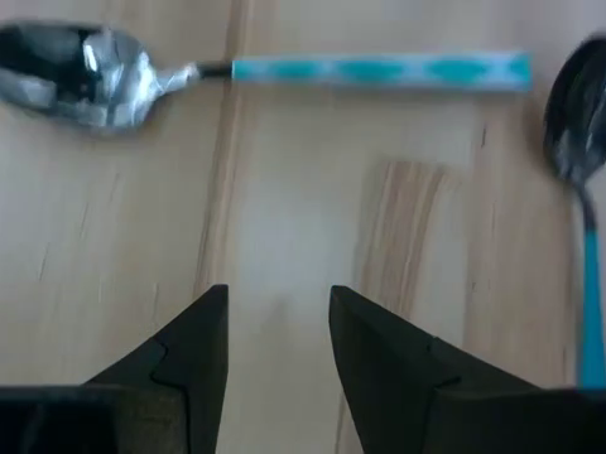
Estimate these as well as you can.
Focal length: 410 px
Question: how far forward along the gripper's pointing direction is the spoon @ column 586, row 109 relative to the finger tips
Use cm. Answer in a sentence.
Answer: Along the tool axis, the spoon @ column 586, row 109 sits beyond the tool tip by 6.5cm.

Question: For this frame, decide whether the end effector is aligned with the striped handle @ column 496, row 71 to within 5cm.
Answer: No

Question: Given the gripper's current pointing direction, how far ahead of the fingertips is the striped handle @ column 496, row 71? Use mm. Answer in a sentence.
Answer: For the fingertips to be even with the striped handle @ column 496, row 71, the arm must advance 73mm.

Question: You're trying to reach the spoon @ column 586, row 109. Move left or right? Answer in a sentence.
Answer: With the gripper as reference, the spoon @ column 586, row 109 sits to the right.

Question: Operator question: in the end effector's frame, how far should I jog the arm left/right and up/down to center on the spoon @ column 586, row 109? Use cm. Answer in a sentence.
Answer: The in-plane displacement from the gripper axis to the spoon @ column 586, row 109 amounts to 12.0cm right and 4.6cm up.

